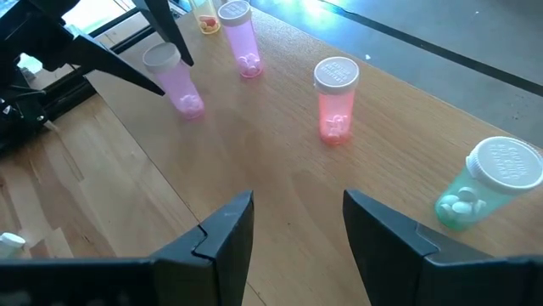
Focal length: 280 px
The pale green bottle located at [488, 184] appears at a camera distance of 11.7 centimetres.
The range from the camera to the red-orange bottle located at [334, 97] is 16.5 centimetres.
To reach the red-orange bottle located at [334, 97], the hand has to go right.
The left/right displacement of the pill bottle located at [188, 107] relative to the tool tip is 8.7 centimetres to the left.
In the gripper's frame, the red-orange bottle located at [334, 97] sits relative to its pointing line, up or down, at 2.9 centimetres up.
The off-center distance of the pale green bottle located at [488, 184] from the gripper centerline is 8.0 centimetres to the right.
